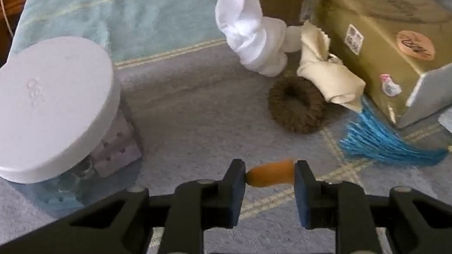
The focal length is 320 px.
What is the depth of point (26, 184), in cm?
12.0
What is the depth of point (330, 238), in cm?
16.8
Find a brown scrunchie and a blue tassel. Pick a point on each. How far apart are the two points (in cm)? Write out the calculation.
Brown scrunchie: pixel (295, 104), depth ≈ 23.1 cm
Blue tassel: pixel (385, 142), depth ≈ 20.9 cm
Offset across the image ≈ 6.7 cm
Depth offset = 23.1 - 20.9 = 2.2 cm
Distance = √(offset across the image² + depth offset²) = √(6.7² + 2.2²) = 7.1 cm
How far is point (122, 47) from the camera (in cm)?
26.6
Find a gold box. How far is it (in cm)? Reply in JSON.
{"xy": [398, 36], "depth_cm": 20.3}
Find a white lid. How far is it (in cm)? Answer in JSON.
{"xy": [44, 100], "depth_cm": 13.5}
